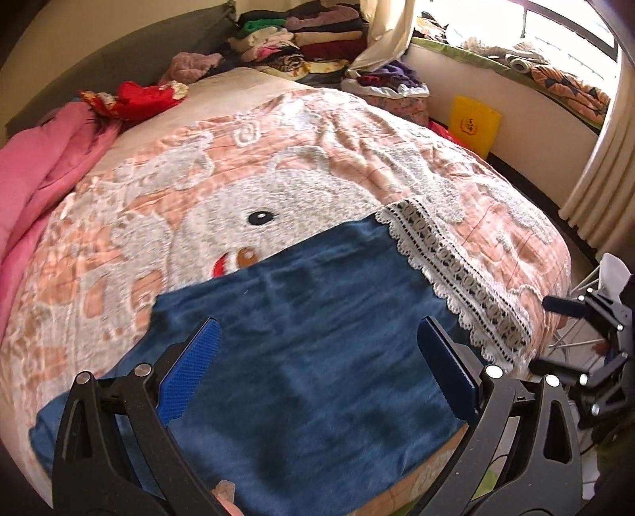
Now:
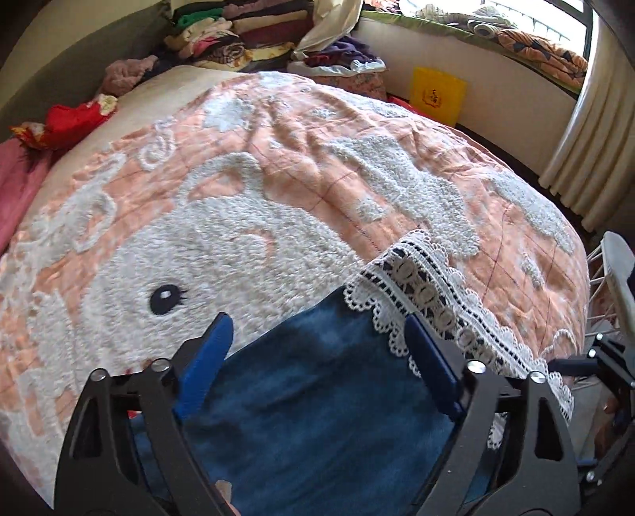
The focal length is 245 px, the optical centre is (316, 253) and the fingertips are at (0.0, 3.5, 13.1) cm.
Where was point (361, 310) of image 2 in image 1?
[383, 223]
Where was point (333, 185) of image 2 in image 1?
[374, 171]
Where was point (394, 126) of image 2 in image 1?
[420, 142]
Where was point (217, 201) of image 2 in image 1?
[298, 171]
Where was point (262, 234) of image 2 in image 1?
[329, 192]
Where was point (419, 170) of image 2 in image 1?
[432, 172]
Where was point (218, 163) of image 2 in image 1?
[297, 150]
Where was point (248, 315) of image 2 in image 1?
[319, 226]
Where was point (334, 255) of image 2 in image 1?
[371, 205]
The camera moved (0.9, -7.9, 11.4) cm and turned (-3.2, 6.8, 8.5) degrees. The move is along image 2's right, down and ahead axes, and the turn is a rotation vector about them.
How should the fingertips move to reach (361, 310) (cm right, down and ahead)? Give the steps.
Same point in image 1: (383, 223)
Lens distortion: small
Without the rotation = (383, 223) rotated by (3.2, -6.8, -8.5) degrees = (347, 203)
Shift in y = 203 - 310 = -107 px
Pixels from centre = 203 - 253 = -50 px
Depth = (focal length * move down - pixels from centre * move ahead) / shift = (245 * (-7.9) - (-50) * 11.4) / (-107) = (-1935.5 - (-570)) / (-107) = -1365.5 / (-107) = 12.8 cm
Right of the camera = (x - centre x) * depth / focal length = (361 - 316) * 12.8 / 245 = 2.4 cm
Down from the camera = (y - centre y) * depth / focal length = (310 - 253) * 12.8 / 245 = 3.0 cm
Offset = (right, down, depth) - fingertips = (2.4, 3.0, 12.8) - (0.0, 3.5, 13.1) = (2.4, -0.5, -0.3) cm
Between the fingers? maybe
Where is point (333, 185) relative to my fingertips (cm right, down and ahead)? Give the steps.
Same point in image 1: (374, 171)
Lens distortion: too large to triangulate
Estimated depth ≈ 20.2 cm
Right of the camera ≈ 1.5 cm
Down from the camera ≈ -5.8 cm
Offset = (right, down, depth) - fingertips = (1.5, -5.8, 20.2) - (0.0, 3.5, 13.1) = (1.5, -9.3, 7.1) cm
Between the fingers? no
